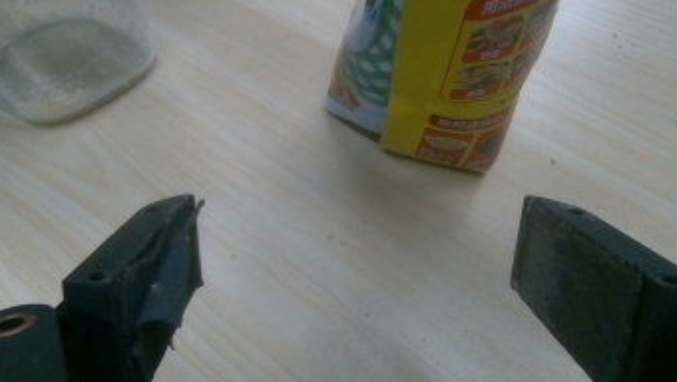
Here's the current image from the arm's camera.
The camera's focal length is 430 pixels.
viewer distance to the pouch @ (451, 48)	12 cm
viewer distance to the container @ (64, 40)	16 cm
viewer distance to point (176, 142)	18 cm
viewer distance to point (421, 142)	16 cm
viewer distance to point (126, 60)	19 cm
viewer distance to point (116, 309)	6 cm
